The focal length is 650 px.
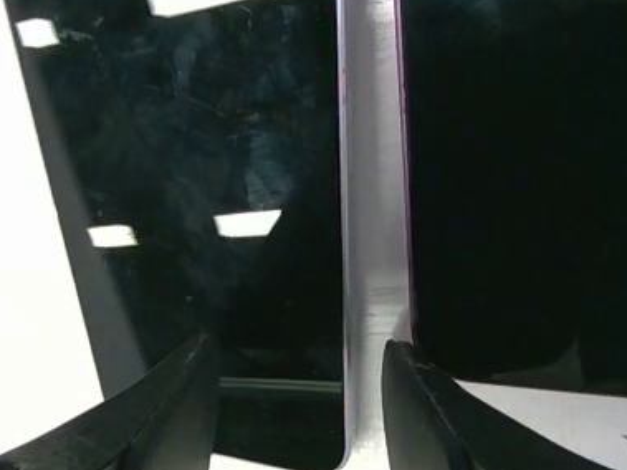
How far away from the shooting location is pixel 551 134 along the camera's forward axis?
4.51 inches

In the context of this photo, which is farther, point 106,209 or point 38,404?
point 38,404

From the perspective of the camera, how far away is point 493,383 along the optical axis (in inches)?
5.56

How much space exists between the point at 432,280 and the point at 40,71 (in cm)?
9.5

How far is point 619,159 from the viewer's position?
4.45 inches

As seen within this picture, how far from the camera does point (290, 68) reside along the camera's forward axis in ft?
0.408

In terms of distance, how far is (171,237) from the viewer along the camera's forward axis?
14.9cm

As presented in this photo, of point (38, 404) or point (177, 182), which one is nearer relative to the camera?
point (177, 182)

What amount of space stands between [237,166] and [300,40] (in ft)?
0.097

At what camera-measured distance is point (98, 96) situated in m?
0.139

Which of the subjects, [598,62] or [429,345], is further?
[429,345]

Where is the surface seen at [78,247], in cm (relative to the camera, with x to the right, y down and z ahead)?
(-5.8, 0.3, 15.9)

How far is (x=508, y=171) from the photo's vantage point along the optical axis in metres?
0.119

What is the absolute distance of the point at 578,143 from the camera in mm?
114

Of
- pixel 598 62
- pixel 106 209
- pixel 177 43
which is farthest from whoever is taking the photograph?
pixel 106 209

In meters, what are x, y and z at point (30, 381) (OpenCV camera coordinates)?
(-0.085, 0.044, 0.193)

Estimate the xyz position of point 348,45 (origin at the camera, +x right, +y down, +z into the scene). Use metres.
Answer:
(0.006, -0.035, 0.122)

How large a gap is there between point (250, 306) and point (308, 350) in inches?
0.66

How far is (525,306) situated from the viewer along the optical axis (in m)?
0.130

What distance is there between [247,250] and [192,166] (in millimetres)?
22

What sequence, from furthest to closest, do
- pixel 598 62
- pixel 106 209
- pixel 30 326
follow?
pixel 30 326 > pixel 106 209 > pixel 598 62

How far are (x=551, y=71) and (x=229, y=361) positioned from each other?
0.098 meters

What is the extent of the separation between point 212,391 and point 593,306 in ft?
0.260
